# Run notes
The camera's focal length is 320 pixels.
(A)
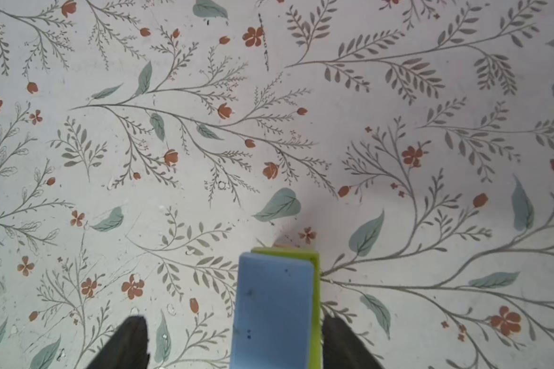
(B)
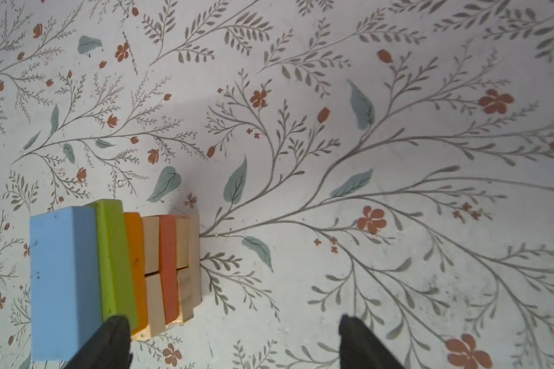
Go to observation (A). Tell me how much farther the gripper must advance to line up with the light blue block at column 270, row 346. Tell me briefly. About 1.4 cm, forward only.
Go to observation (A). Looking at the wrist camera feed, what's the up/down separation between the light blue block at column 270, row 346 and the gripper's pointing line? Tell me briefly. Target offset 2.5 cm down.
